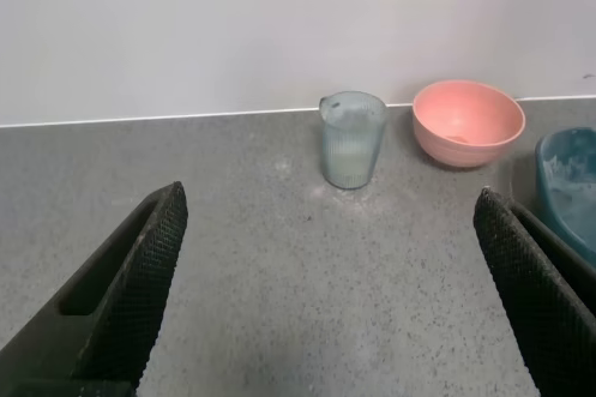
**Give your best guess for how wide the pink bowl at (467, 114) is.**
5.6in

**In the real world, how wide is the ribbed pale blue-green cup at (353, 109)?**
2.9in

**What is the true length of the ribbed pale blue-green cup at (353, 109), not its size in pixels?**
4.9in

